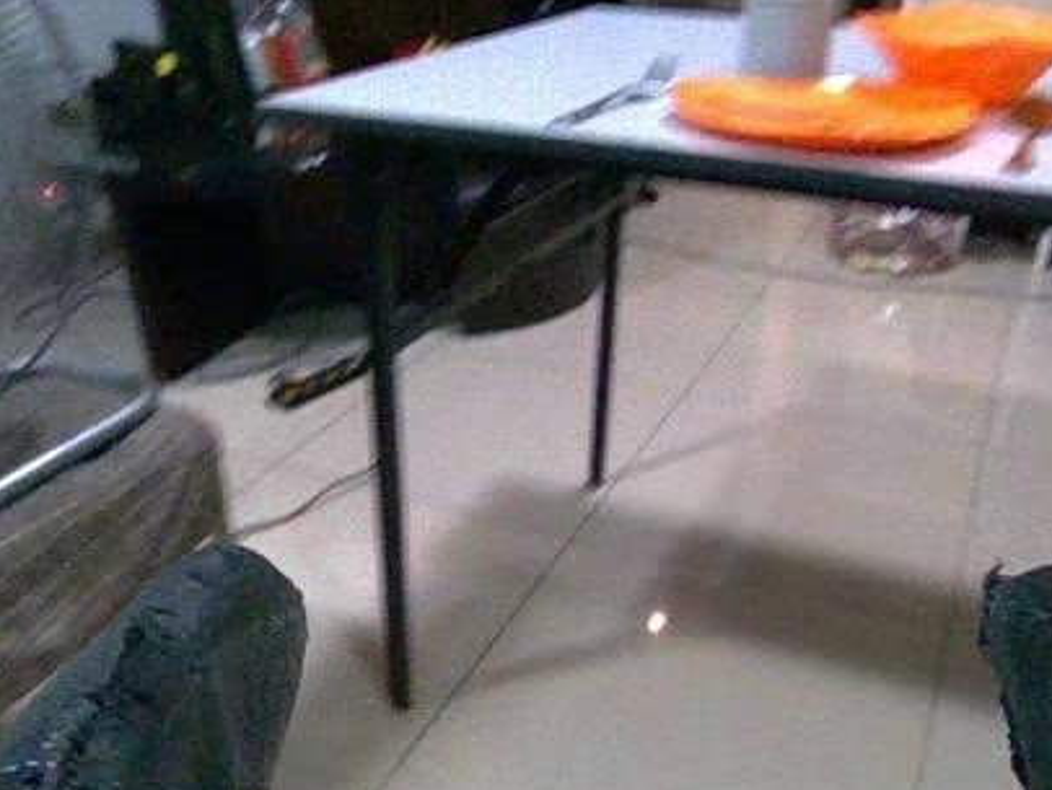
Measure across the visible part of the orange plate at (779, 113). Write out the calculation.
Actual span ≈ 20.4 cm
Endpoints: (674, 109), (971, 122)
Span in pixels = √((971 − 674)² + (122 − 109)²) = 297 px
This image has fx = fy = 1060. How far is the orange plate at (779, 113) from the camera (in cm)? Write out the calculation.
Distance = focal length × actual span ÷ span in pixels = 1060 × 20.4 ÷ 297 = 72.8 cm
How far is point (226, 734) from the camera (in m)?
0.078
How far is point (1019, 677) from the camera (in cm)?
8.9
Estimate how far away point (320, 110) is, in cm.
80.5
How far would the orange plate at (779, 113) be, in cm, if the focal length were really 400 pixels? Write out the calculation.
Distance = focal length × actual span ÷ span in pixels = 400 × 20.4 ÷ 297 = 27.5 cm
